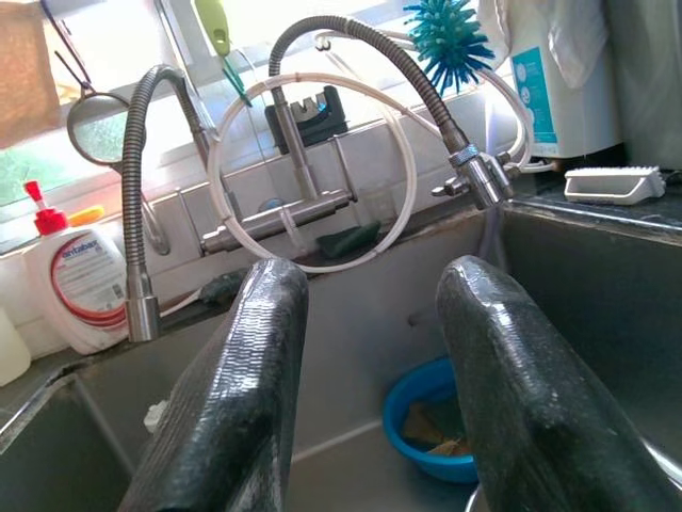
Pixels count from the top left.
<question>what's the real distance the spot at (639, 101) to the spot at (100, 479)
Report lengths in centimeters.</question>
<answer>My estimate is 61.4 cm.</answer>
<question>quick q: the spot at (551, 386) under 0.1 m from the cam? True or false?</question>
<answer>true</answer>
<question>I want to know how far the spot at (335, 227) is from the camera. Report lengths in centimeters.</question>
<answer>The camera is 51.0 cm from the spot at (335, 227).</answer>
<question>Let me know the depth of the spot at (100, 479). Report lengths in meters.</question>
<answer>I'd say 0.418 m.</answer>
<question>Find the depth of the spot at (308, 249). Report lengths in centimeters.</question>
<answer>Its depth is about 50.5 cm.</answer>
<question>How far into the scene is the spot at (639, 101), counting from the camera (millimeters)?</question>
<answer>That's 363 mm.</answer>
